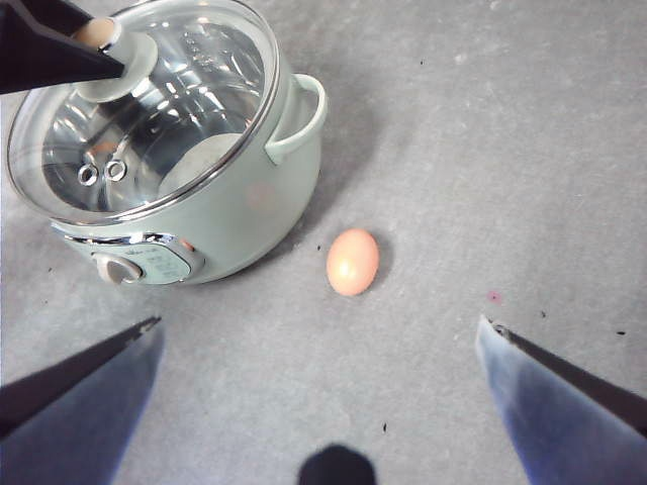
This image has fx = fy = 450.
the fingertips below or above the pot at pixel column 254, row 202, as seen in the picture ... below
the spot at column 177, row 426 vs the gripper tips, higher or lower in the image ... lower
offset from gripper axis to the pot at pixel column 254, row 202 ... 2 inches left, 1 inch down
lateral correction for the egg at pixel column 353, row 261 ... right
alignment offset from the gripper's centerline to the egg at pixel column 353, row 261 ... 1 inch right, 3 inches down
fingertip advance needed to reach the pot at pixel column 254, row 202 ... 9 inches
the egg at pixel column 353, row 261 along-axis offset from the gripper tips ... 9 inches
